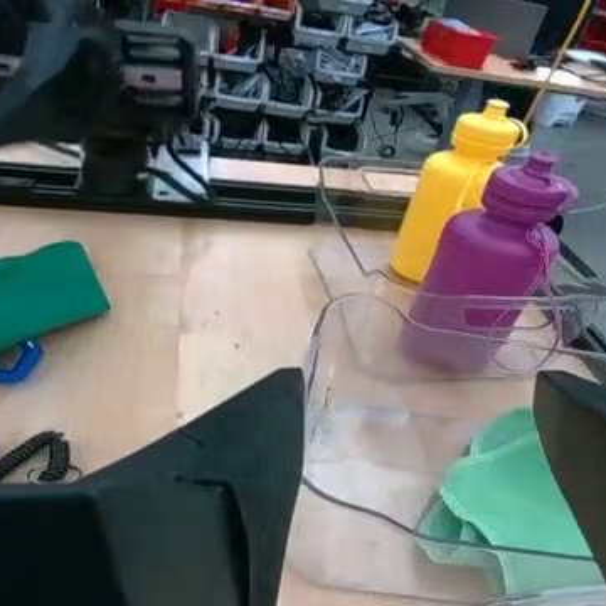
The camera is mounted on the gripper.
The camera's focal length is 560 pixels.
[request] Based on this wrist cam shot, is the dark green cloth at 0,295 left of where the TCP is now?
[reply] yes
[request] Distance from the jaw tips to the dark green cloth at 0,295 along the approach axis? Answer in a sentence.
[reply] Along where the gripper points, the separation between its tips and the dark green cloth at 0,295 is 23.0cm.
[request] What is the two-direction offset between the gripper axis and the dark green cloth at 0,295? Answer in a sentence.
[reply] In gripper coordinates, pointing the fingers straight at the dark green cloth at 0,295 calls for a shift of 25.0cm left and 6.2cm down.
